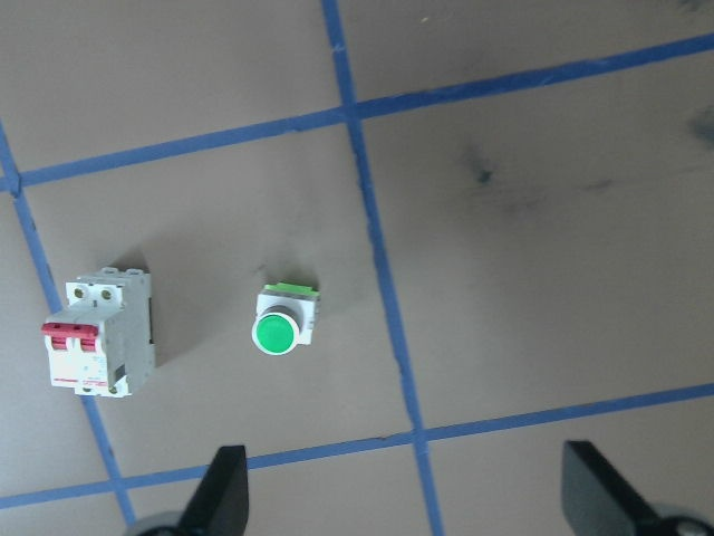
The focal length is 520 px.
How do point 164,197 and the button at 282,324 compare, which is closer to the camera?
The button at 282,324.
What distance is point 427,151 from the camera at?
341 mm.
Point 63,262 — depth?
366 mm.
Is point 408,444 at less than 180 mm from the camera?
No.
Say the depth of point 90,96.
340 mm.
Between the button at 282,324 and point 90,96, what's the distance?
201 mm.
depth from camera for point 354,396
380 mm.
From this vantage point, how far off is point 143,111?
342 mm.
